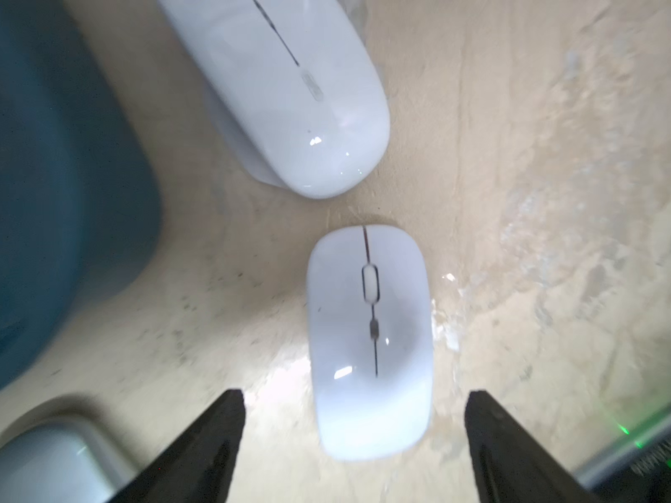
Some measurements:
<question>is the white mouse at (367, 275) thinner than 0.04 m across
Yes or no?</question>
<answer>no</answer>
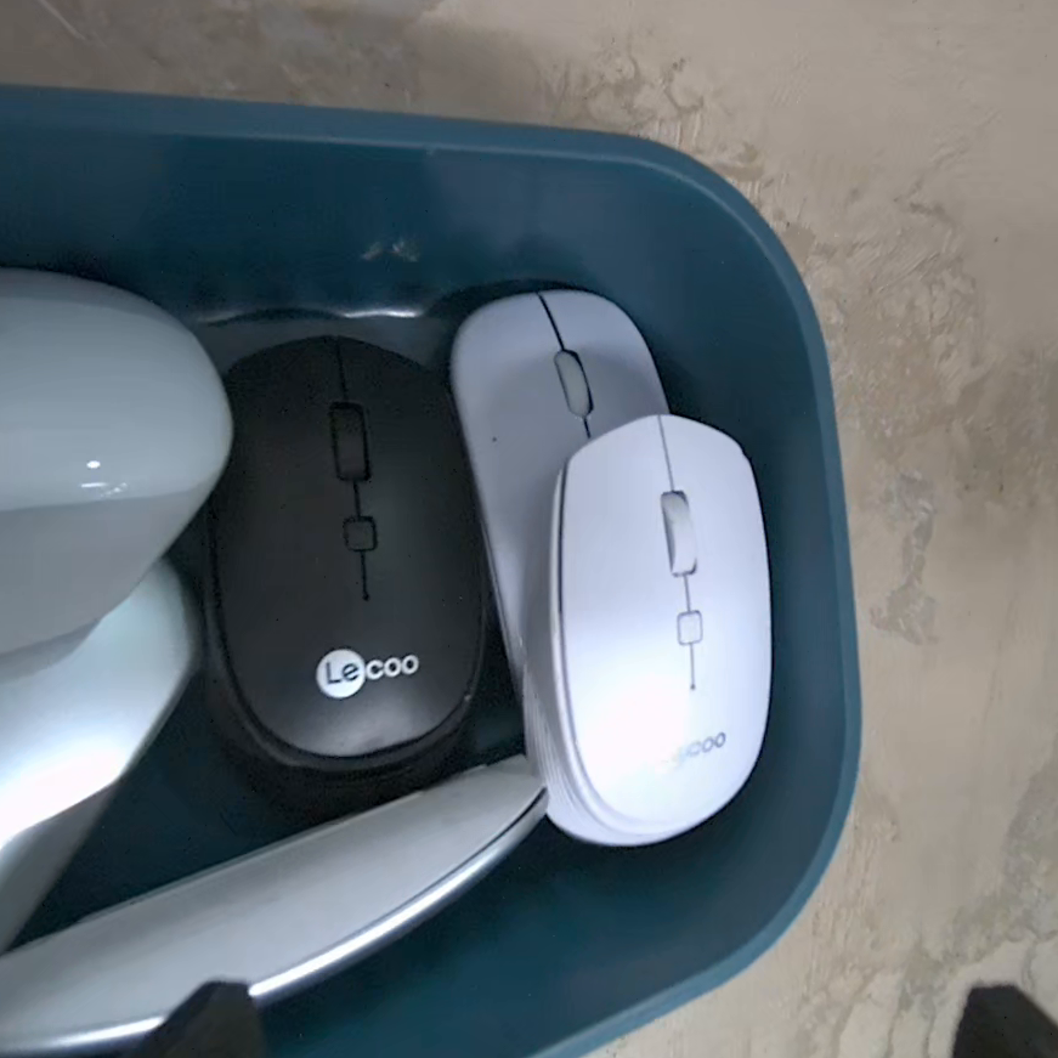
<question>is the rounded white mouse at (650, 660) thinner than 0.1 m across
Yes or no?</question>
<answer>yes</answer>
